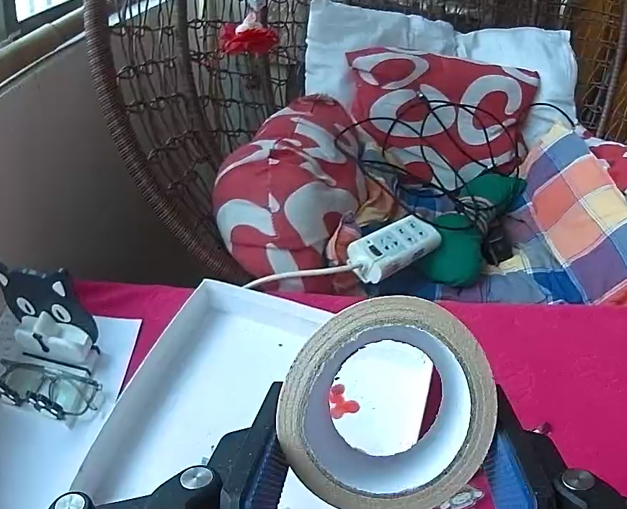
### Taking depth into account, what's the distance between the surface at <455, 135> and the surface at <259, 278>, in inches? Roughly is fine.
~19 inches

### The surface at <177, 430> and the surface at <455, 135>: which one is nearer to the camera?
The surface at <177, 430>, I think.

### Checking: how far is the surface at <259, 278> from my camera right now, in inches? Roughly is fine.
Roughly 20 inches from the viewpoint.

### Depth to the surface at <480, 293>, please. (Unit: inches) Roughly is fine.
About 22 inches.

